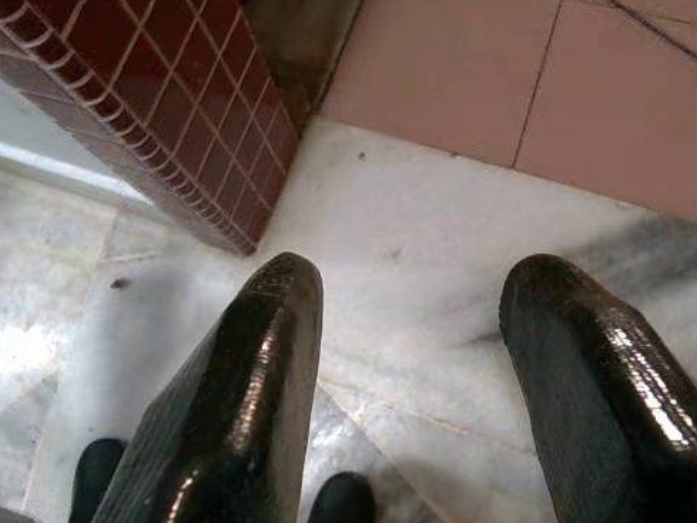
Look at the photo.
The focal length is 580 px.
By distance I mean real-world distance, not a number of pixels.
Checking: how far is point (138, 369) from point (569, 228)? Answer in a sentence.
Answer: My estimate is 55.4 cm.
Checking: how far is point (59, 118) from point (281, 204)? Answer in a sentence.
Answer: My estimate is 35.4 cm.
Checking: how far is point (87, 278) from point (599, 203)? Answer in a sentence.
Answer: My estimate is 65.6 cm.
depth of point (599, 203)
Tell me briefly.
Answer: Maybe 70.7 cm.
Nearer to camera: point (565, 24), or point (59, 118)? Tell me briefly.
Answer: Closer: point (59, 118)
